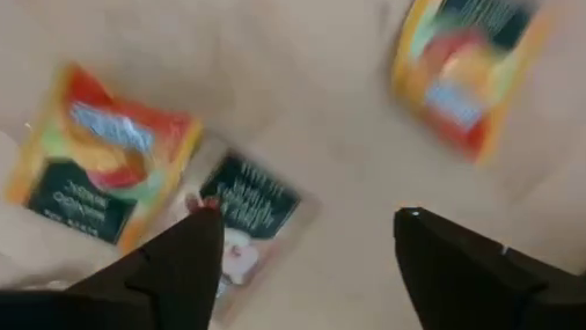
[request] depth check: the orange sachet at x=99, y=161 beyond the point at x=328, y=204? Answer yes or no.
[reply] no
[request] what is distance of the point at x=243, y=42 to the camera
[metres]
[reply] Depth: 0.163 m.
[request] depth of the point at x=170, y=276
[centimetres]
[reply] 6.5 cm, roughly.
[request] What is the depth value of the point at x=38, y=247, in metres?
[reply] The depth is 0.172 m.
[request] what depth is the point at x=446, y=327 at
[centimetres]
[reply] 8.3 cm or so.
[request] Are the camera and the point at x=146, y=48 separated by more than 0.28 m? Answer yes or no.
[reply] no
